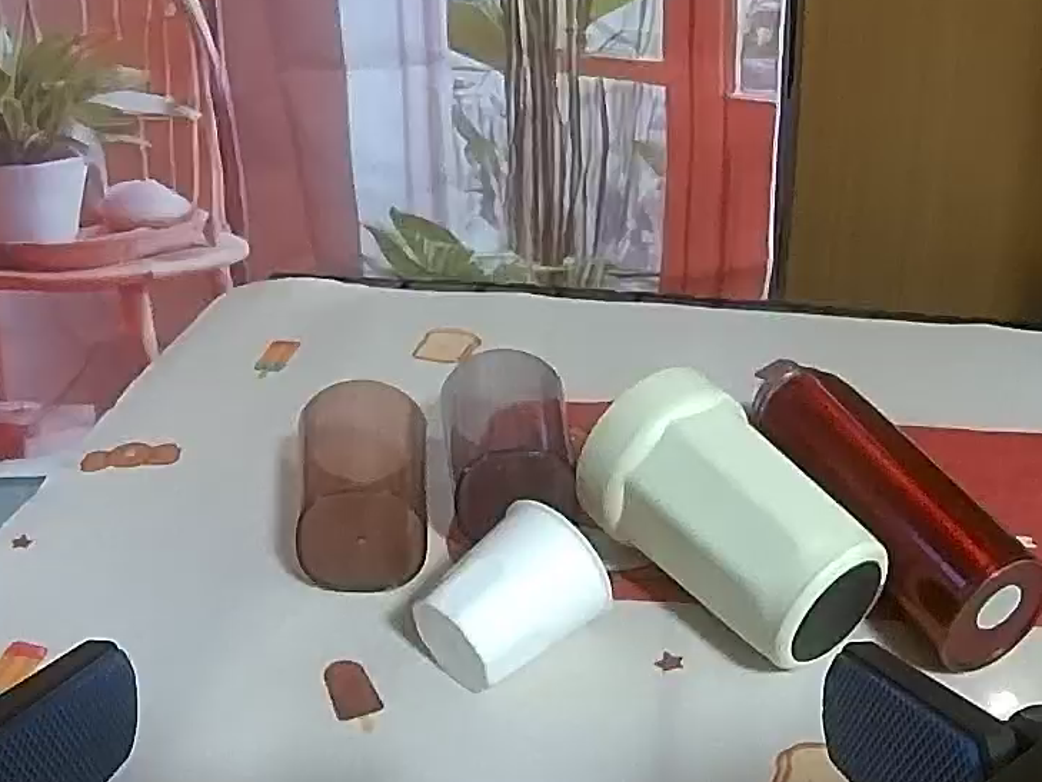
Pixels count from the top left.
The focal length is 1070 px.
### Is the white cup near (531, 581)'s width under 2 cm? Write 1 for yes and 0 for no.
0

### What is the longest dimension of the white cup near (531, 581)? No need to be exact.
I make the white cup near (531, 581) about 8 cm.

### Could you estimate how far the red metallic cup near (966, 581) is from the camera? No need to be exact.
It's 42 cm away.

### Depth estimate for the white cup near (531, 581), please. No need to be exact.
It's 44 cm away.

